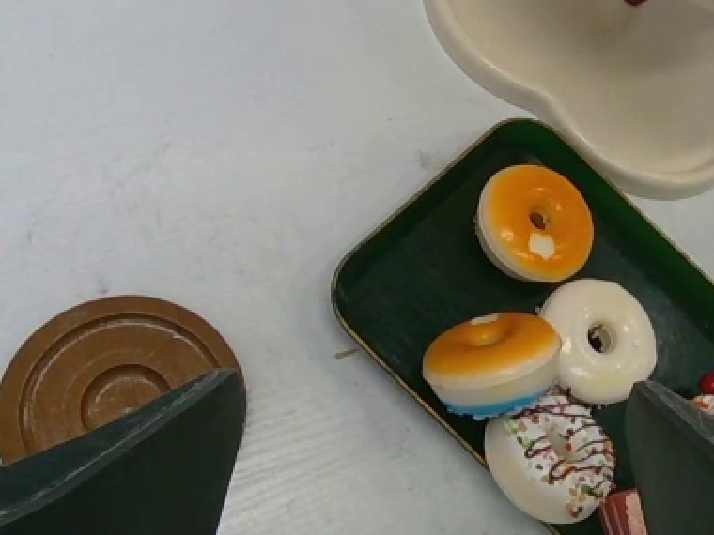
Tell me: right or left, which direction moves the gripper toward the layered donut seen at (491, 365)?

Right.

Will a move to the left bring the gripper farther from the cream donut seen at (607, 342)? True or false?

True.

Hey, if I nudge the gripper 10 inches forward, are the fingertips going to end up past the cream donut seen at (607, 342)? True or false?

True.

